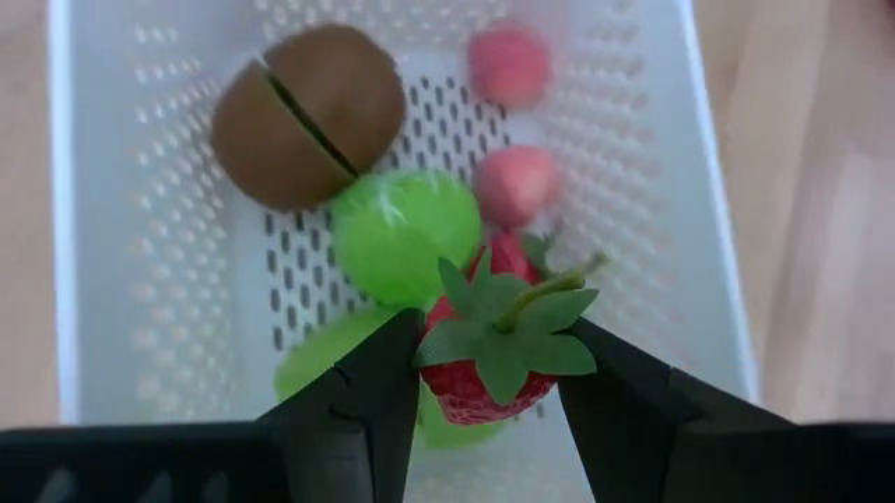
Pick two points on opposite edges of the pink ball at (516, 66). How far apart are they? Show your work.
Physical span: about 3.2 cm
Edge pixels: (470, 66), (550, 66)
Span in pixels = 550 - 470 = 80 px
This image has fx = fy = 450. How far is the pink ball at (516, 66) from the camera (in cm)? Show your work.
Distance from the camera = focal length * physical span / span in pixels = 450 * 3.2 / 80 = 18.0 cm
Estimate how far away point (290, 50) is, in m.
0.134
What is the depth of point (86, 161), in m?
0.096
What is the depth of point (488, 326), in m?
0.084
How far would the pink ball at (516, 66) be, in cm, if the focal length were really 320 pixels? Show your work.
Distance from the camera = focal length * physical span / span in pixels = 320 * 3.2 / 80 = 12.8 cm
